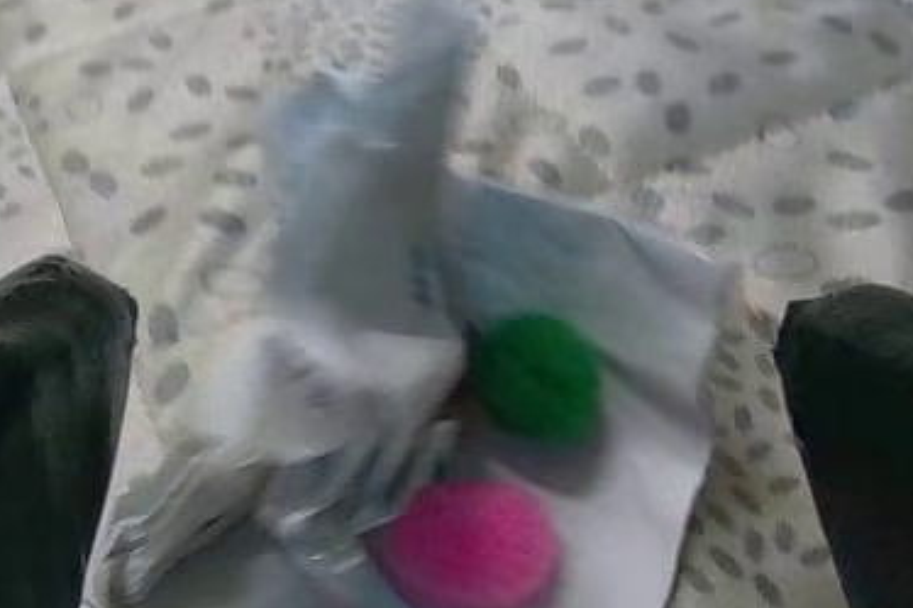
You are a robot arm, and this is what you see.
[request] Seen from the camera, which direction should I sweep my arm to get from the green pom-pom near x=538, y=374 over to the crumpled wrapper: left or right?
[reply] left
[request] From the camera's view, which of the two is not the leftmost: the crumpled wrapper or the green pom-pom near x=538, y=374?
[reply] the green pom-pom
